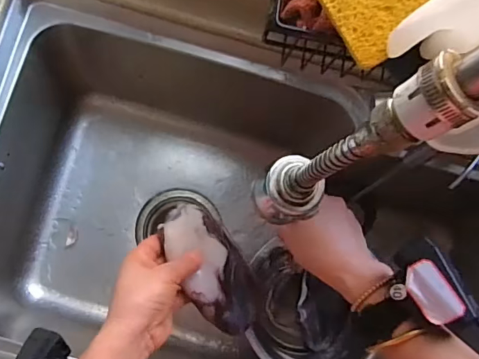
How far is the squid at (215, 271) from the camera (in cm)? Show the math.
Endpoints: (175, 208), (245, 332)
Actual span: about 14.1 cm
Span in pixels = sqrt((245 - 175)^2 + (332 - 208)^2) = 142 px
Focal length: about 450 px
Depth = focal length * actual span / span in pixels = 450 * 14.1 / 142 = 44.7 cm
